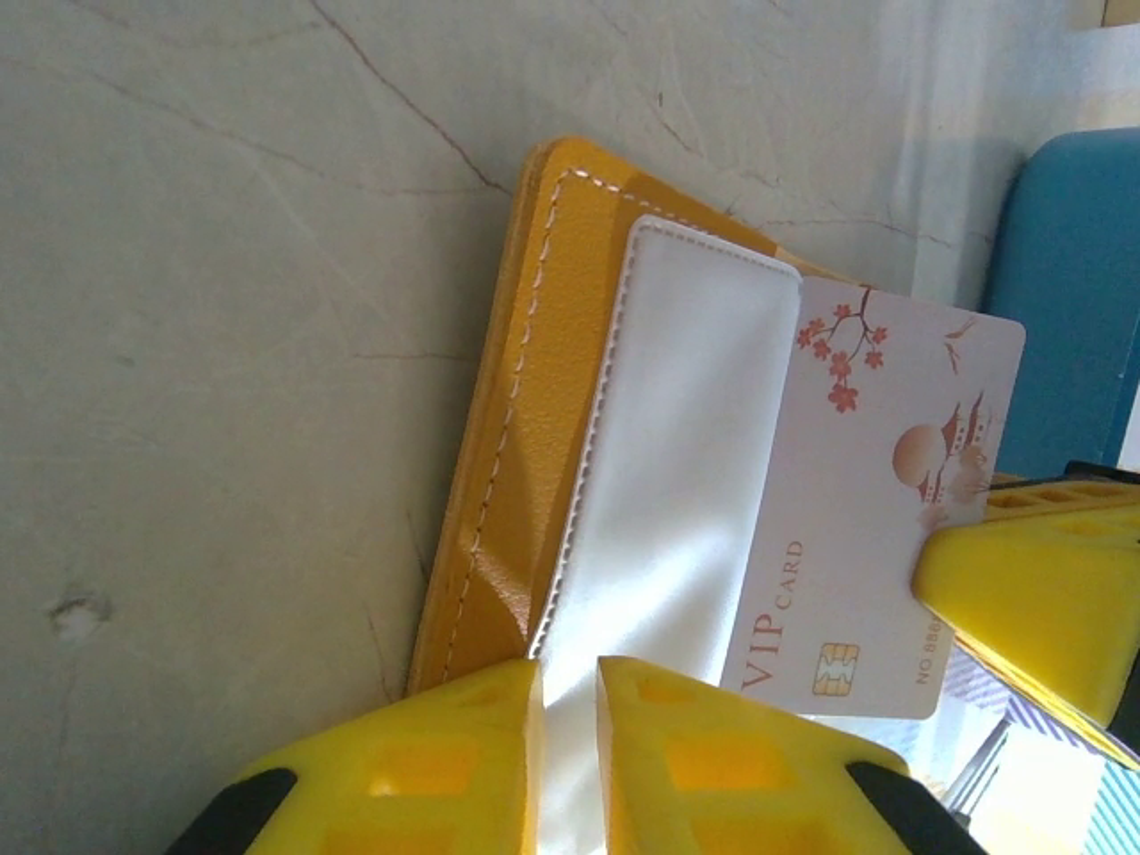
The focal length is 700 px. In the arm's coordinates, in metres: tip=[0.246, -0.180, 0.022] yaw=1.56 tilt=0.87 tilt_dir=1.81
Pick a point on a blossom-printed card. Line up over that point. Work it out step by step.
Blossom-printed card: pixel (900, 382)
Going straight down, the gripper lands at: (561, 692)
Gap right in the picture ~ 0.078 m
Gap up in the picture ~ 0.032 m
Picture right, in the arm's axes = (cos(yaw), sin(yaw)) = (cos(1.56), sin(1.56)) = (0.011, 1.000)
Picture up, in the arm's axes = (-sin(yaw), cos(yaw)) = (-1.000, 0.011)
Move = gap right * picture right + gap up * picture up = 0.078 * (0.011, 1.000) + 0.032 * (-1.000, 0.011) = (-0.031, 0.078) m
New position = tip + move = (0.246, -0.180) + (-0.031, 0.078) = (0.215, -0.102) m
Length of the move = sqrt((-0.031)**2 + 0.078**2) = 0.084 m
Lined up before moving (within 0.02 m)? 0.084 >= 0.02, so no
